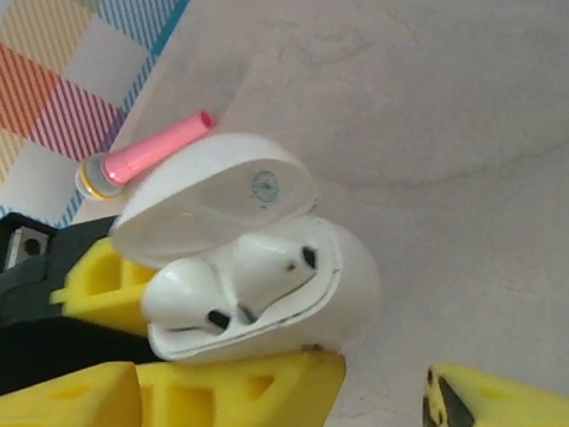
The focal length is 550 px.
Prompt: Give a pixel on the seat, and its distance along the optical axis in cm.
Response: not found

